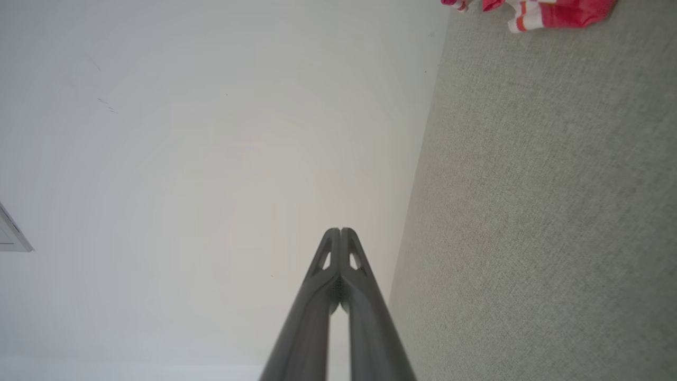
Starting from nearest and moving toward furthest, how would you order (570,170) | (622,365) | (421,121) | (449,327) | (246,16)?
(622,365) → (570,170) → (449,327) → (246,16) → (421,121)

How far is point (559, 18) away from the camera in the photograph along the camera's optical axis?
13.8 centimetres

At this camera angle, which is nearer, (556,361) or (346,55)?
(556,361)

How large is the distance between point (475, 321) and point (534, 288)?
71 millimetres

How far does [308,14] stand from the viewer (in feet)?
1.61

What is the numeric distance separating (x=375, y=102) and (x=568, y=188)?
0.50m

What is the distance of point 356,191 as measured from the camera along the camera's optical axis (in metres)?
0.67

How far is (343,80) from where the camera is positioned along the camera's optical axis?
0.55 metres

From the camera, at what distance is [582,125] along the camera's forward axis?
126 millimetres

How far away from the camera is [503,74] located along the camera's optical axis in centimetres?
18.2

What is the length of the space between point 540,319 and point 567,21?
169 mm

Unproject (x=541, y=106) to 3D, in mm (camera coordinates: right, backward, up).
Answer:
(120, -150, 61)

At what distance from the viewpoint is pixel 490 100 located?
0.20 m

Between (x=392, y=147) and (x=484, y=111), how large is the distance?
0.42 meters

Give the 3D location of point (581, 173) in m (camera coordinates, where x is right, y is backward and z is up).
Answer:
(0.123, -0.127, 0.019)

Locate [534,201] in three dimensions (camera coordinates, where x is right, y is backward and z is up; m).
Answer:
(0.119, -0.155, 0.005)

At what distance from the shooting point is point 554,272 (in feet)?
0.47

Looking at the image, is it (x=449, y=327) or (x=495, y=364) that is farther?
(x=449, y=327)

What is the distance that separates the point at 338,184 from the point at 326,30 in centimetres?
32.5

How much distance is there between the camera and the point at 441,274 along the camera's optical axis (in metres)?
0.27

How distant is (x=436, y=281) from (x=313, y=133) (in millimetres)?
437

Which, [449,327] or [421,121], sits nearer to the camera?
[449,327]

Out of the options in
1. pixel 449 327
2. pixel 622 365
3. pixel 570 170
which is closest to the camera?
pixel 622 365
